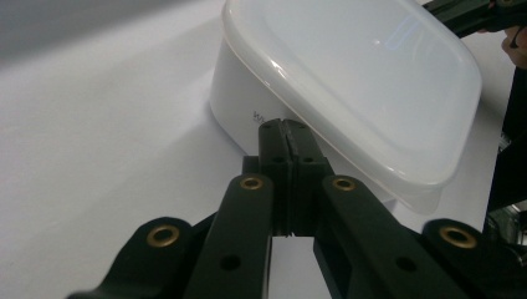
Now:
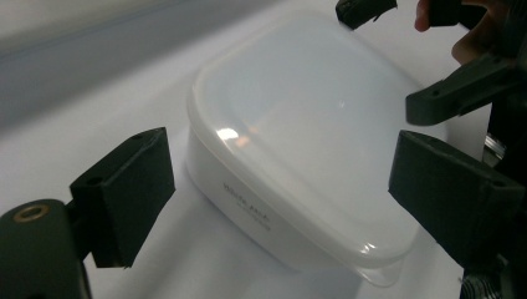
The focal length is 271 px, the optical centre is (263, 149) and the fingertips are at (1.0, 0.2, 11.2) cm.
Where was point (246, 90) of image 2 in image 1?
[283, 12]
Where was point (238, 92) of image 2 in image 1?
[275, 13]
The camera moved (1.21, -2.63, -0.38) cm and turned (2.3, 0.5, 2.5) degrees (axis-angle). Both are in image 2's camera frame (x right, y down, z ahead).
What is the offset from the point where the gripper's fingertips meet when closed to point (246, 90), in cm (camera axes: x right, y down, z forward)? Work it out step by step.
Match in image 1: (283, 12)
Lens distortion: small
With the camera's turn undone = (283, 12) rotated by (-2.3, -0.5, -2.5) degrees = (275, 25)
Disparity in y = 25 - 90 = -65 px
Pixels from centre = 25 - 149 = -124 px
Depth = (focal length * move down - pixels from centre * move ahead) / disparity = (271 * (-2.63) - (-124) * (-0.38)) / (-65) = (-712.73 - 47.12) / (-65) = -759.85 / (-65) = 11.7 cm
Right of the camera = (x - centre x) * depth / focal length = (246 - 263) * 11.7 / 271 = -0.7 cm
Down from the camera = (y - centre y) * depth / focal length = (90 - 149) * 11.7 / 271 = -2.5 cm
Offset = (right, down, depth) - fingertips = (-0.7, -2.5, 11.7) - (1.0, 0.2, 11.2) = (-1.7, -2.7, 0.5) cm
Would the fingertips close on that exact spot? no
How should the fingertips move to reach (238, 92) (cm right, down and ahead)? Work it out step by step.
Match in image 1: (275, 13)
Lens distortion: small
With the camera's turn undone = (275, 13) rotated by (-2.3, -0.5, -2.5) degrees = (267, 26)
Disparity in y = 26 - 92 = -66 px
Pixels from centre = 26 - 149 = -123 px
Depth = (focal length * move down - pixels from centre * move ahead) / disparity = (271 * (-2.63) - (-123) * (-0.38)) / (-66) = (-712.73 - 46.74) / (-66) = -759.47 / (-66) = 11.5 cm
Right of the camera = (x - centre x) * depth / focal length = (238 - 263) * 11.5 / 271 = -1.1 cm
Down from the camera = (y - centre y) * depth / focal length = (92 - 149) * 11.5 / 271 = -2.4 cm
Offset = (right, down, depth) - fingertips = (-1.1, -2.4, 11.5) - (1.0, 0.2, 11.2) = (-2.1, -2.6, 0.3) cm
Would the fingertips close on that exact spot? no
